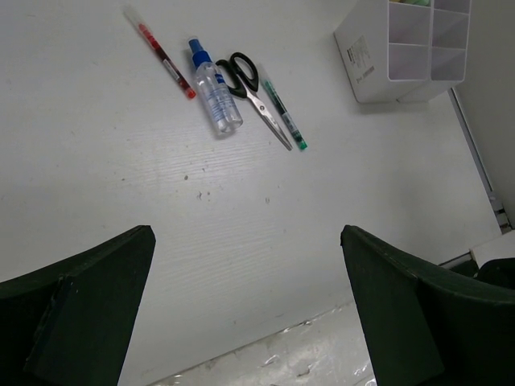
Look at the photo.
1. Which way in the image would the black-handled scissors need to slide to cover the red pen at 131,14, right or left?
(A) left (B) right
(A)
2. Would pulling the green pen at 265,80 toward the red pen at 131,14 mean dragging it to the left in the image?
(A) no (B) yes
(B)
